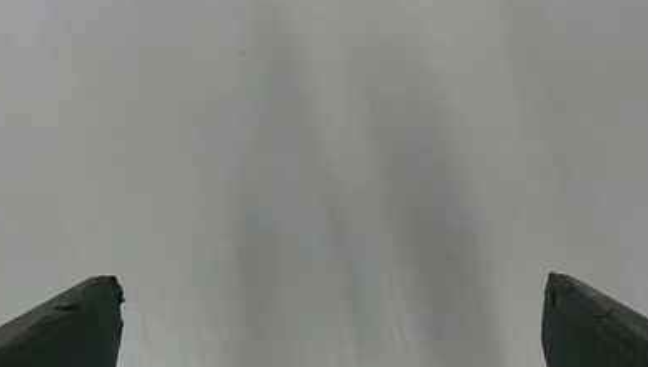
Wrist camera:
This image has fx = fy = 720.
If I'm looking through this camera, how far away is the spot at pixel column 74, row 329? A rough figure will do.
12 cm.
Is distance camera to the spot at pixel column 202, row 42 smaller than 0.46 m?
yes
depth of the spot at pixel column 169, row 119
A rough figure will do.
22 cm.
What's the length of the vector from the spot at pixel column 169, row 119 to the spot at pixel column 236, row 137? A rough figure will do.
approx 2 cm
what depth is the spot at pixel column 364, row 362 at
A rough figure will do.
Depth: 21 cm.
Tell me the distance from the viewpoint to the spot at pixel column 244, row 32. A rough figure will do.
22 cm, roughly.
